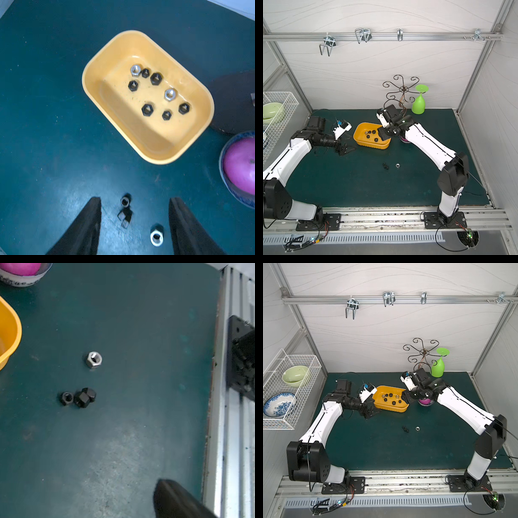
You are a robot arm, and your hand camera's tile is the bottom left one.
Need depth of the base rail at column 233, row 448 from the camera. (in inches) ~18.5 in.
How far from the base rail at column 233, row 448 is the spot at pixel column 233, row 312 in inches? ~13.0 in.
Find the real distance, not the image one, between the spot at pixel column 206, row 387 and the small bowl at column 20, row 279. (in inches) ~15.0 in.
